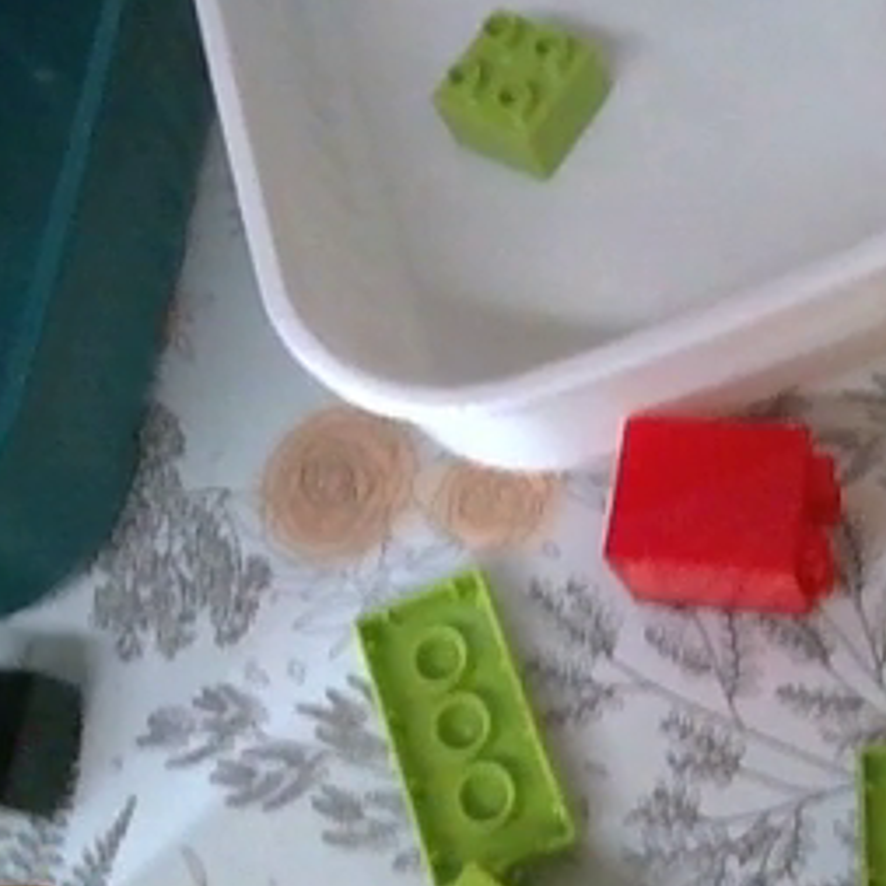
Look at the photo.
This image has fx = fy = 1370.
Question: Left or right: which way does the loose red block seen at (723, 516) travel to reach the lime square brick seen at (527, 92) in this shot?
Answer: Left

Question: Imagine sliding the lime six-stud brick seen at (467, 719) to where the lime square brick seen at (527, 92) is: how far left/right, up/down and forward/back does it go, by the camera's axes? Use centimeters. Roughly is fine.
Answer: 1 cm to the right / 14 cm up / 4 cm forward

Question: Looking at the gripper camera image, is the lime six-stud brick seen at (467, 719) narrower than 2 cm?
Answer: No

Question: The loose red block seen at (723, 516) stays where it is. Does the lime square brick seen at (527, 92) need to move up or down in the image to get there?
Answer: Down

Question: Does the lime square brick seen at (527, 92) measure wider than 2 cm?
Answer: Yes

